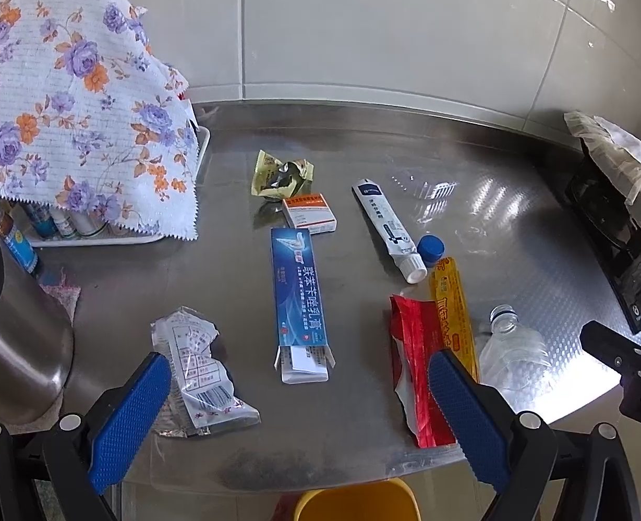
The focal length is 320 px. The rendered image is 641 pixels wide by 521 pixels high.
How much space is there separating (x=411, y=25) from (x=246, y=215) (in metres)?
0.40

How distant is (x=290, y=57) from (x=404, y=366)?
18.01 inches

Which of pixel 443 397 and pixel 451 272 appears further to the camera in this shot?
pixel 451 272

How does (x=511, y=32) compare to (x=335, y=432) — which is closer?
(x=335, y=432)

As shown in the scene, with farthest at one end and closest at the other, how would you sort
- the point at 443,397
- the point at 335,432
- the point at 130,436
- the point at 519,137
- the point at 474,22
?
1. the point at 519,137
2. the point at 474,22
3. the point at 335,432
4. the point at 443,397
5. the point at 130,436

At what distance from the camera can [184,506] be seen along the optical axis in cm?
68.5

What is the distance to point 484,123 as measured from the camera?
54.5 centimetres

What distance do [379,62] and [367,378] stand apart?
1.536ft

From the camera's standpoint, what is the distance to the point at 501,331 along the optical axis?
305 mm

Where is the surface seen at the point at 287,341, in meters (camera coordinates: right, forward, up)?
(-0.026, 0.248, -0.064)

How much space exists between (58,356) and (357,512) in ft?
2.17

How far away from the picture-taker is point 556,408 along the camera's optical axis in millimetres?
252

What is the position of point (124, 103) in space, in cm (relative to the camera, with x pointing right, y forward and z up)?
(-22.1, 28.5, 18.3)

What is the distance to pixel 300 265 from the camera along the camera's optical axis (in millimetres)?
301

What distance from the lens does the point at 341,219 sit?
385mm

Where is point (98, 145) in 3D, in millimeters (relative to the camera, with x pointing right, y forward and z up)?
(-242, 274, 128)

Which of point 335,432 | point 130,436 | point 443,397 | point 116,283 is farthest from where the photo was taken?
point 116,283

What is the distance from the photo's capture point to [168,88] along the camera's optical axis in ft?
1.03

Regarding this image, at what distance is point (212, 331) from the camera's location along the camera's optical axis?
242mm

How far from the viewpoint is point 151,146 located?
0.30 meters

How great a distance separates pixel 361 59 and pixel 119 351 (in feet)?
1.71

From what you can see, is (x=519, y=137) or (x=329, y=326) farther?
(x=519, y=137)

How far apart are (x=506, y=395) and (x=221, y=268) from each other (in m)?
0.32
